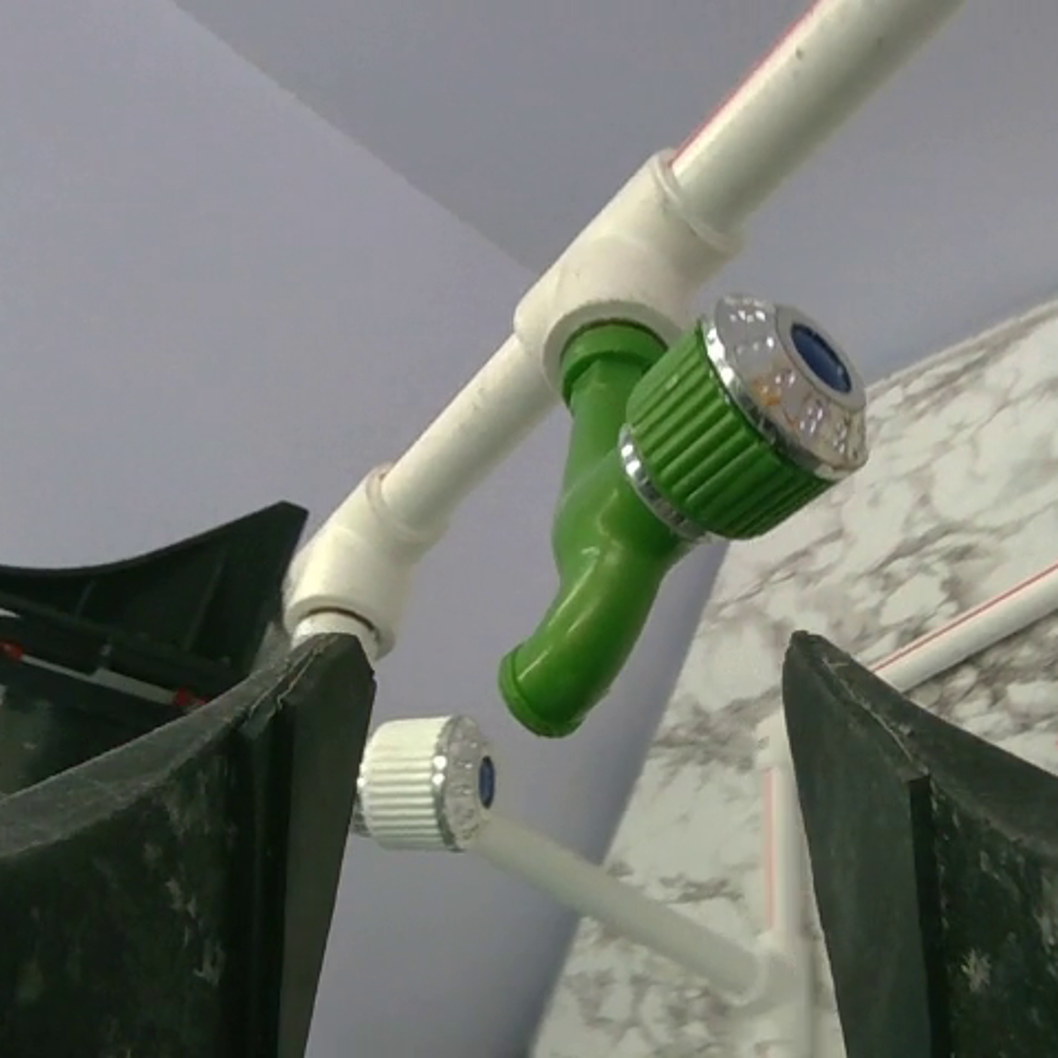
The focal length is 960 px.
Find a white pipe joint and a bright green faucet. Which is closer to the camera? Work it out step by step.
White pipe joint: at (351, 571), depth ≈ 32.1 cm
Bright green faucet: at (721, 419), depth ≈ 15.7 cm
Comparison: 15.7 < 32.1
Closer: bright green faucet
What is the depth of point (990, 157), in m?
0.673
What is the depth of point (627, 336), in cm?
22.6
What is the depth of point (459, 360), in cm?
90.7
